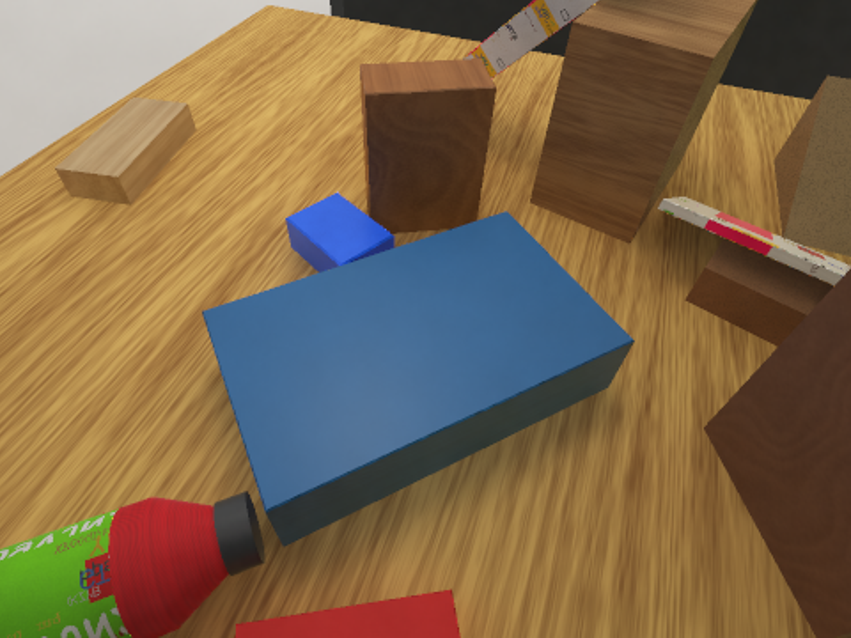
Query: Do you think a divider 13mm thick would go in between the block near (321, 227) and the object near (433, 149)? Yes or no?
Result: no
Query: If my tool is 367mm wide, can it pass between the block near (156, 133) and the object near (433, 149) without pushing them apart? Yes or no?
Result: no
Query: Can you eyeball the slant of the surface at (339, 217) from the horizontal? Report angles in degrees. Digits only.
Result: 0
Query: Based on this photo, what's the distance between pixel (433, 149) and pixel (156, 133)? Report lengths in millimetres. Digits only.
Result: 239
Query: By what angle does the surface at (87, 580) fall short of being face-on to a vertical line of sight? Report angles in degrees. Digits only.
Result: 15
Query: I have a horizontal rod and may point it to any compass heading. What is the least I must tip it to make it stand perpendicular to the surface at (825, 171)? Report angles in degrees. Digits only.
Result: 56
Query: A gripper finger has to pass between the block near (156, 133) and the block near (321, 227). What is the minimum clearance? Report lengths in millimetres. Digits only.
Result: 138
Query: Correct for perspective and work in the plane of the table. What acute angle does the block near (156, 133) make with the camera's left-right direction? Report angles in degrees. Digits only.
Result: 81
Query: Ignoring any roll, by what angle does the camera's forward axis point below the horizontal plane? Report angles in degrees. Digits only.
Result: 51
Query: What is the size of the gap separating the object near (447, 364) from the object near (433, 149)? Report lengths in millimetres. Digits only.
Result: 38
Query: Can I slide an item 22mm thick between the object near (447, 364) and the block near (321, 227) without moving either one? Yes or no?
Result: no
